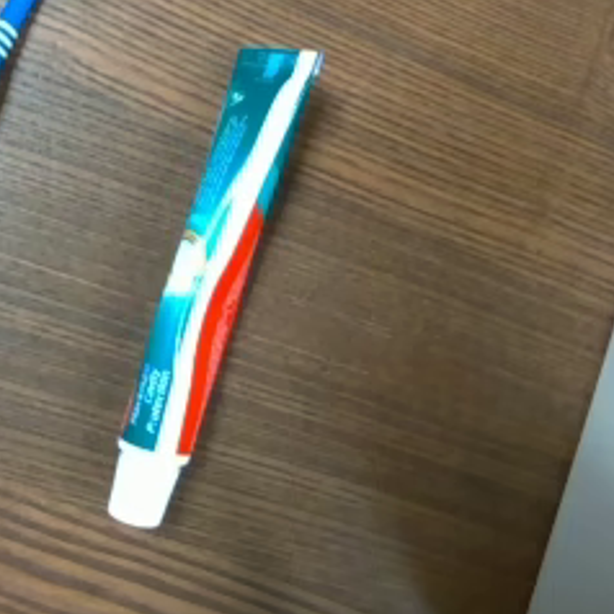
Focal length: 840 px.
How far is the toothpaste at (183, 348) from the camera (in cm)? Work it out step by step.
Actual size ~ 14.3 cm
Opposite edges: (125, 523), (282, 50)
Apparent size = sqrt((282 - 125)**2 + (523 - 50)**2) = 498 px
Distance from the camera = focal length * actual size / apparent size = 840 * 14.3 / 498 = 24.1 cm
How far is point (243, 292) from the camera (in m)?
0.258
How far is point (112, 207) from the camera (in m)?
0.253
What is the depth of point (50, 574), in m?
0.246
